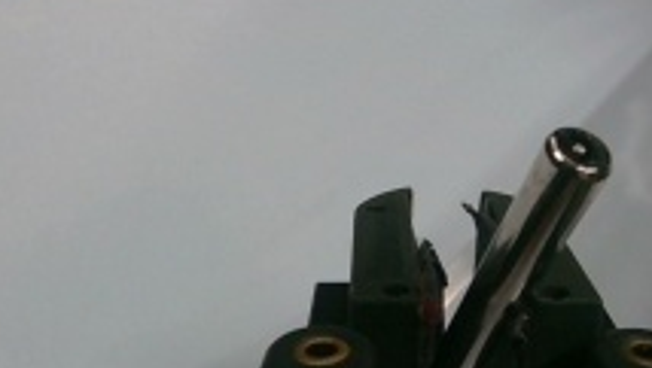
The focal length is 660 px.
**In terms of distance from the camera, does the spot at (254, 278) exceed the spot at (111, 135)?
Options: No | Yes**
No

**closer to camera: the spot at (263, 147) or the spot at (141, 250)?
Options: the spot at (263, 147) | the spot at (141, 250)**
the spot at (141, 250)

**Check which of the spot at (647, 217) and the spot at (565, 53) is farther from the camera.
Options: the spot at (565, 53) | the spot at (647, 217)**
the spot at (565, 53)

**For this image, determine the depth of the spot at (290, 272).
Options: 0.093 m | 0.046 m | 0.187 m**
0.187 m

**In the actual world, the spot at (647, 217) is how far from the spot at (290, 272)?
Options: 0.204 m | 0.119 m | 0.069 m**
0.119 m

